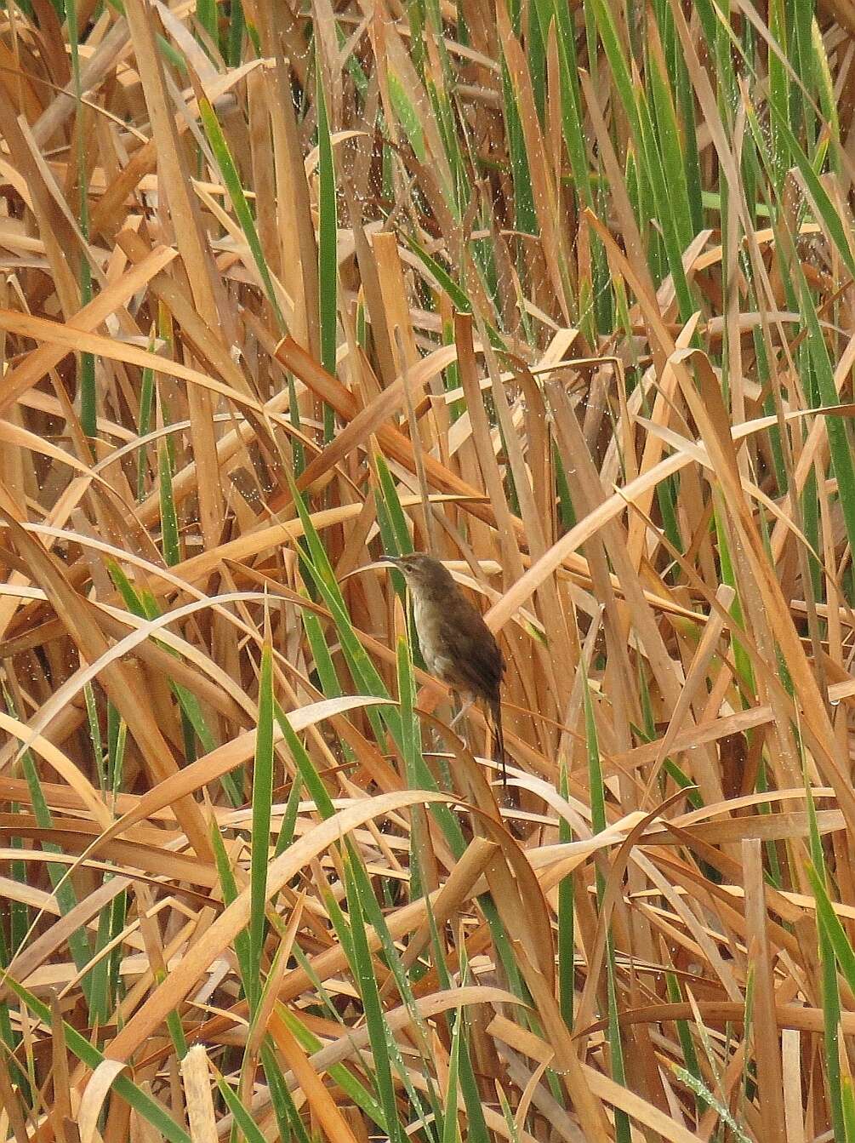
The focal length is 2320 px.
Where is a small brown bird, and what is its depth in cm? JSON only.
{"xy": [454, 639], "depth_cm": 159.6}
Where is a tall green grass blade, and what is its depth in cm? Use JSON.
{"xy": [259, 825], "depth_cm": 118.5}
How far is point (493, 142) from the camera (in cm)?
195.9
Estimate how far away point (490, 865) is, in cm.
129.2
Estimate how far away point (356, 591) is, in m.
1.606
